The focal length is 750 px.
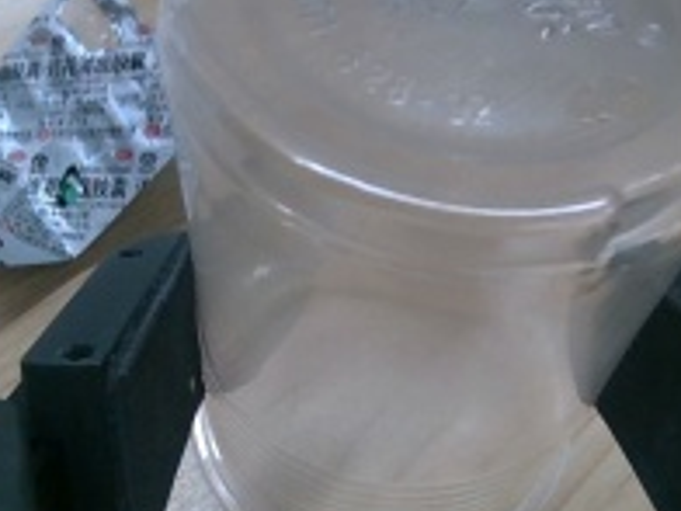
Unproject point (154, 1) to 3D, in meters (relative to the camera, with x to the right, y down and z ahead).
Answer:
(-0.050, -0.068, 0.207)

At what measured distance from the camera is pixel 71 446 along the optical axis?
0.076 metres

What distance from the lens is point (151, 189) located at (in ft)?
0.573

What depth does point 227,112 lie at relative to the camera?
0.245ft

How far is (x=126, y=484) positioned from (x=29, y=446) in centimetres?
1.1

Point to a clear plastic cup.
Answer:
(432,231)

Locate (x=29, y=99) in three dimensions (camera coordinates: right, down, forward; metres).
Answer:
(-0.071, -0.036, 0.175)

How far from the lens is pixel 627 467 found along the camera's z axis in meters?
0.143

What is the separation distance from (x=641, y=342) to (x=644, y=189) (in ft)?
0.098

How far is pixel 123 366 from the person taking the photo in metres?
0.077

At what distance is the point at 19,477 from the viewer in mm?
64

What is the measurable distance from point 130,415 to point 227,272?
1.9cm

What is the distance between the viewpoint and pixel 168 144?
155mm

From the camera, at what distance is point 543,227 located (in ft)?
0.228
